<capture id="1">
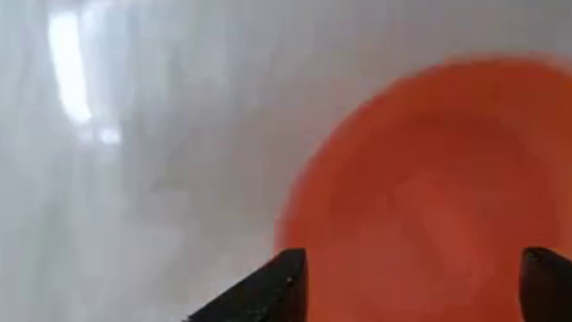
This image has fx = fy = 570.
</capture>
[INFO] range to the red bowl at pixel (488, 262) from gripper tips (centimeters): 10.4
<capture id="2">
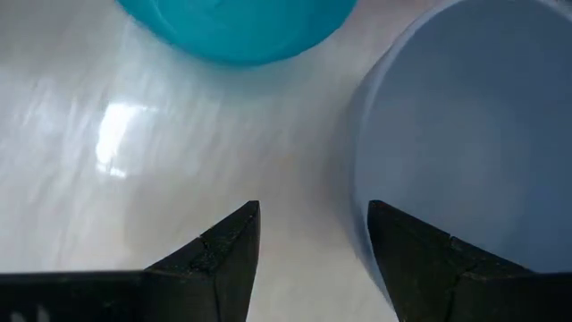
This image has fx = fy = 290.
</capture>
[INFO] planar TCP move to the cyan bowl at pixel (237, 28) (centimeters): left: 3.9 and up: 7.1
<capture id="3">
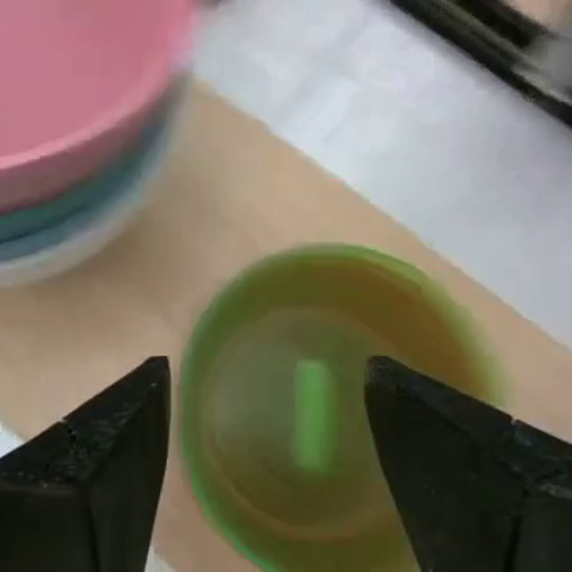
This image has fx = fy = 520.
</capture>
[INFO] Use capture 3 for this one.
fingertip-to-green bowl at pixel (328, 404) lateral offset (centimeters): right: 3.5
